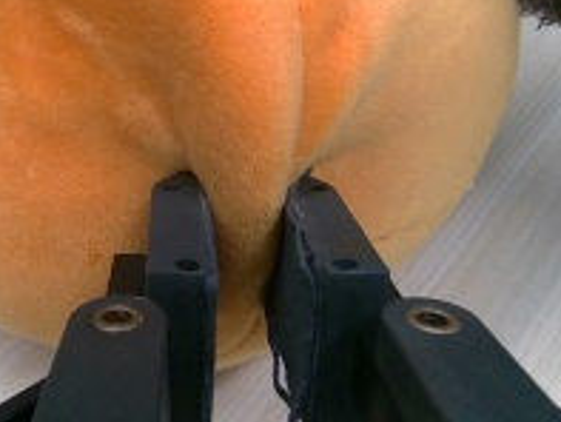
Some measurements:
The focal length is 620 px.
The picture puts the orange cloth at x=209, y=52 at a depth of 3 in.
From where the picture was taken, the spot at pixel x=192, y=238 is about 3 in away.
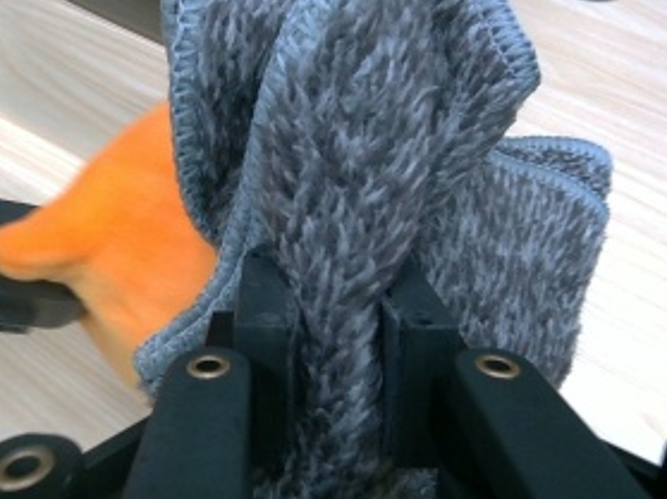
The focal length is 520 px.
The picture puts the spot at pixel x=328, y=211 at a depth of 3 in.
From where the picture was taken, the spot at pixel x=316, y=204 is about 3 in away.
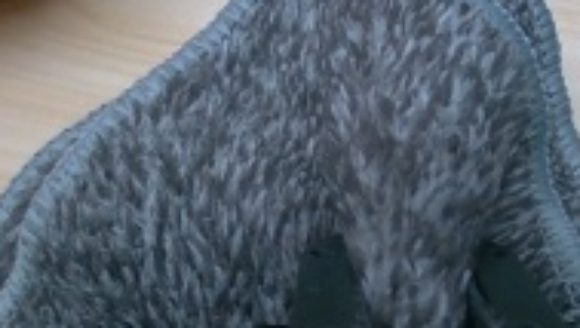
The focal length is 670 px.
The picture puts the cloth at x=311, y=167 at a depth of 4 in.
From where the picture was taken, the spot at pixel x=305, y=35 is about 5 in away.
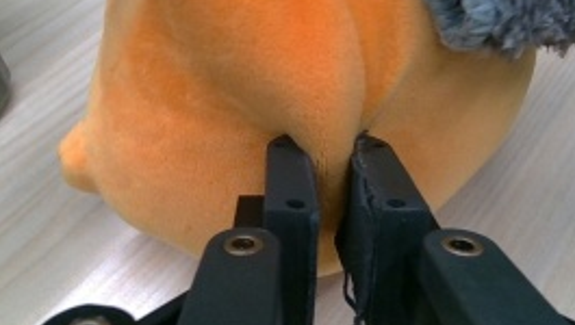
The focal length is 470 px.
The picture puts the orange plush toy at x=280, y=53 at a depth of 4 in.
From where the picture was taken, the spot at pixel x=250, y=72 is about 4 in away.
